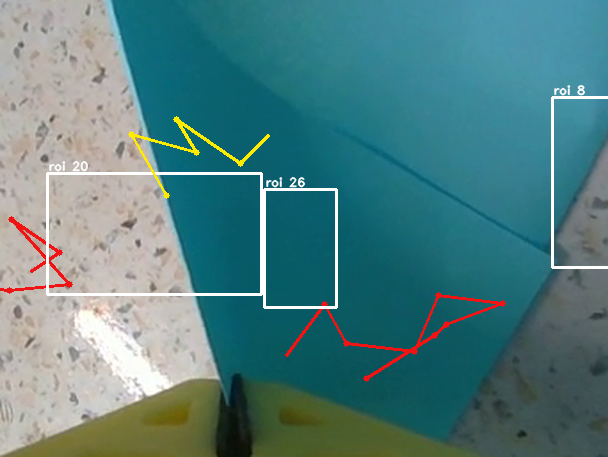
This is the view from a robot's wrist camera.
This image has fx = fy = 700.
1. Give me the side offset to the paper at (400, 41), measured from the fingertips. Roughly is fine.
right by 0.03 metres
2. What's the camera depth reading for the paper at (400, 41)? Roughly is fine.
0.12 metres
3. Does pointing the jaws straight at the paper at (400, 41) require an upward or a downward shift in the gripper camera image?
up
